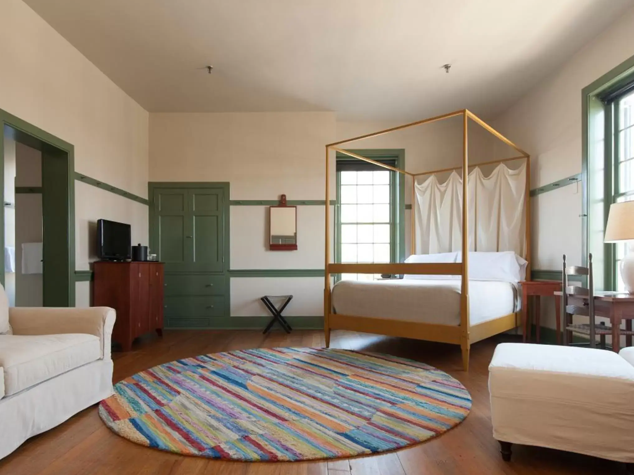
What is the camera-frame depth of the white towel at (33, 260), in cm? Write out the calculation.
Edges: (31, 242), (31, 274)
Physical size across the view ≈ 35.1 cm
Size in the image = 274 - 242 = 32 px
Focal length ≈ 380 px
Distance = focal length × physical size / size in the image = 380 × 35.1 / 32 = 416.8 cm
